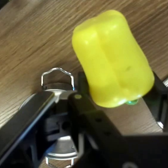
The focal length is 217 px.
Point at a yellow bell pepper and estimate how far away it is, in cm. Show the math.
Position in the image: (112, 58)
Edges: (92, 17), (129, 101)
Span in the image = √((129 - 92)² + (101 - 17)²) = 92 px
Physical span ≈ 6.5 cm
Depth = focal length × physical span / span in the image = 217 × 6.5 / 92 = 15.3 cm
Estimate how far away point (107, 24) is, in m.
0.149
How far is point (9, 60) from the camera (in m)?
0.273
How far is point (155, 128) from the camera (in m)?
0.287
